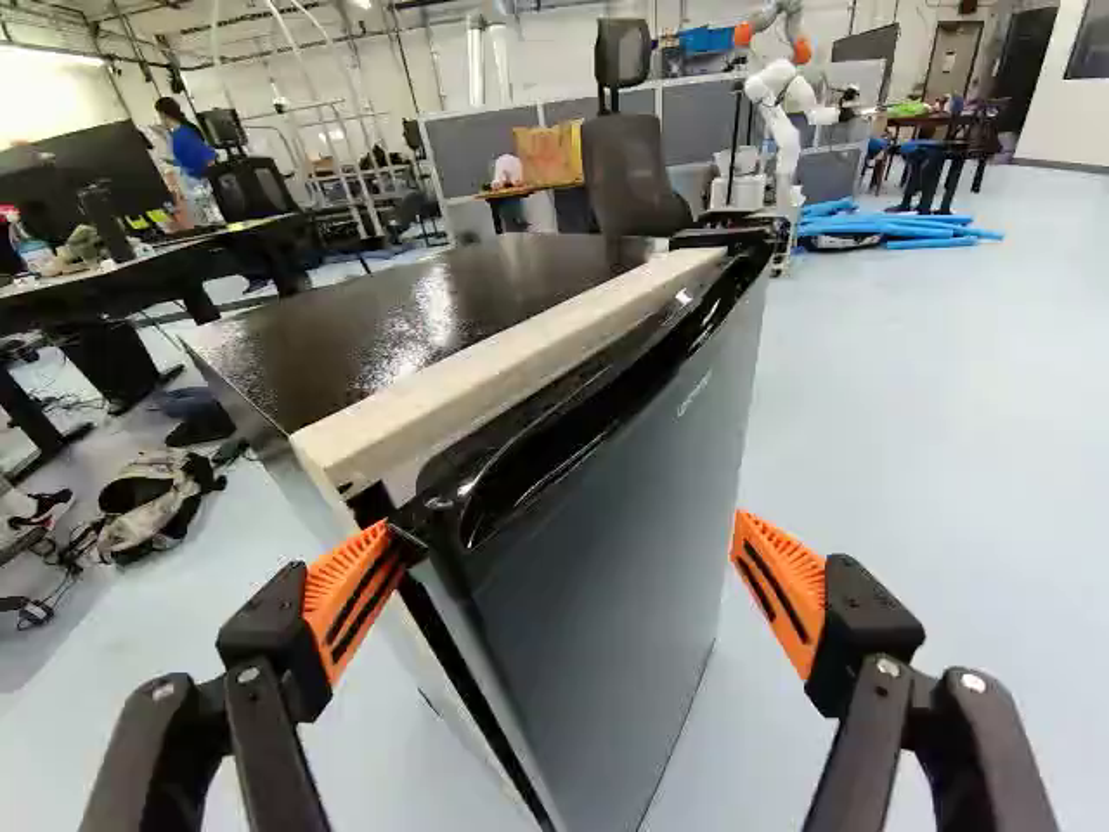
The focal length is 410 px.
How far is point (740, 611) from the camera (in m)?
0.926
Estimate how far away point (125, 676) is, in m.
0.947
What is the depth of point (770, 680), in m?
0.804
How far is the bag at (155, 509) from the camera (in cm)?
133.7
